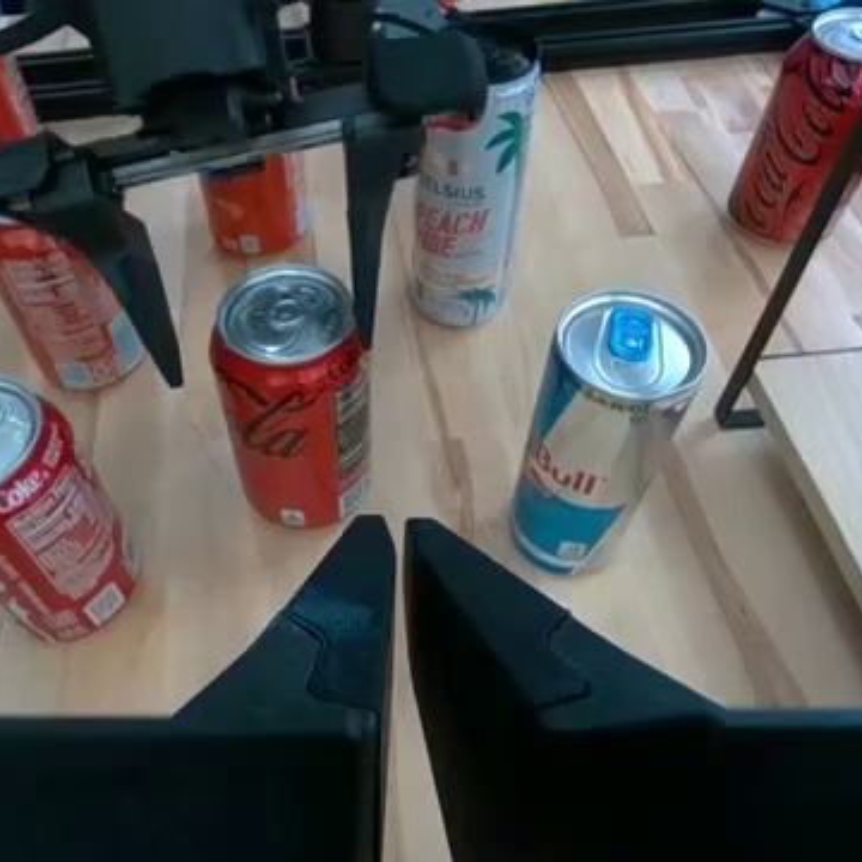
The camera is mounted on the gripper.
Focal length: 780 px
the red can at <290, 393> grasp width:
59 millimeters
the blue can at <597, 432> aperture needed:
48 millimeters
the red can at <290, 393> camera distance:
297 millimeters
